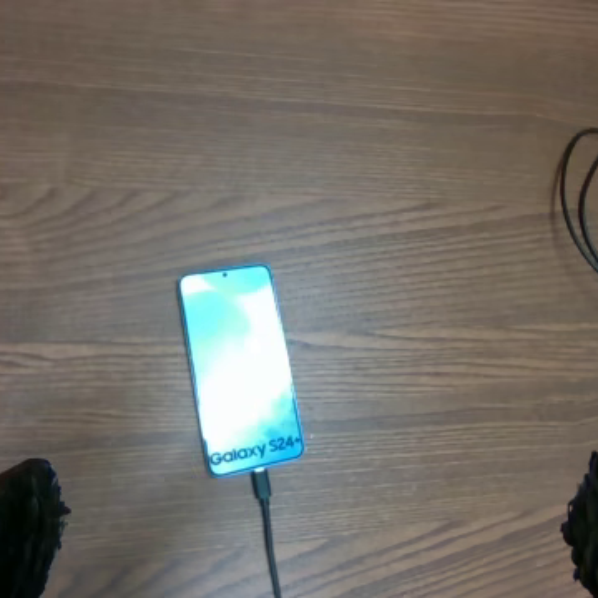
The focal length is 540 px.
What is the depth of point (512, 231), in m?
0.527
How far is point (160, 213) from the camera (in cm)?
43.9
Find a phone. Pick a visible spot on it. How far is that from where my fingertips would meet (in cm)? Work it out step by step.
Where the fingertips would meet: pixel (319, 490), depth: about 9.5 cm
Phone: pixel (230, 306), depth: about 43.0 cm
Ahead = object depth - fingertip depth = 43.0 - 9.5 = 33.5 cm
Right of the fingertips: about -7.5 cm
Down from the fingertips: about -2.8 cm
Distance = sqrt(ahead^2 + right^2 + down^2) = sqrt(33.5^2 + (-7.5)^2 + (-2.8)^2) = 34.4 cm
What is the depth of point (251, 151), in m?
0.471
